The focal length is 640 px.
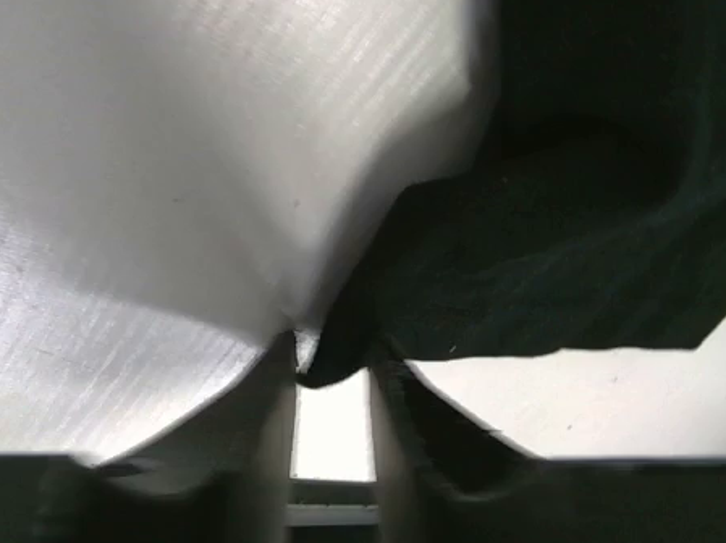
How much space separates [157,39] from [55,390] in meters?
0.074

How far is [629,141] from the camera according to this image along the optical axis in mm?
132

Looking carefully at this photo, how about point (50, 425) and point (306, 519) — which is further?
point (306, 519)

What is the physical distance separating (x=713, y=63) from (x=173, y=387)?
14.1cm

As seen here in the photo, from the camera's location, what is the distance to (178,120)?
0.326 feet

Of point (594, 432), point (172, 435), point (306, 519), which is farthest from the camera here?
point (594, 432)

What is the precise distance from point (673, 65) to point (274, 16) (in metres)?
0.076

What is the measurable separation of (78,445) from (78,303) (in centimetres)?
4.2

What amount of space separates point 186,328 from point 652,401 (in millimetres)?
246

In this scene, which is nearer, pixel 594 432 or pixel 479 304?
pixel 479 304

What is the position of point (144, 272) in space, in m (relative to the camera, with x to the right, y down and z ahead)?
(-0.040, 0.000, 0.115)

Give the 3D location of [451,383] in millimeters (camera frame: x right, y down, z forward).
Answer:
(28, 35, 200)

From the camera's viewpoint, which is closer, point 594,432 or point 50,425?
point 50,425

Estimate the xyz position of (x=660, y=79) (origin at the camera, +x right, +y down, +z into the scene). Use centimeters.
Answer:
(5.6, -3.6, 12.2)

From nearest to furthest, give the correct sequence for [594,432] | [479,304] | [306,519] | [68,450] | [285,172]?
[285,172] < [68,450] < [479,304] < [306,519] < [594,432]

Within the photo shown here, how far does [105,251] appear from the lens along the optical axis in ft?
0.356

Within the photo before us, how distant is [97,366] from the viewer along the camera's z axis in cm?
12.5

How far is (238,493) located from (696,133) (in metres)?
0.117

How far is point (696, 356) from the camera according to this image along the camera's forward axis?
0.286m

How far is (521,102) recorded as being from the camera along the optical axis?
124 mm

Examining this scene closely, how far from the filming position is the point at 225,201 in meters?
0.114

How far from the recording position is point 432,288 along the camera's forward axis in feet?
0.474

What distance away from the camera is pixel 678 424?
0.343 metres
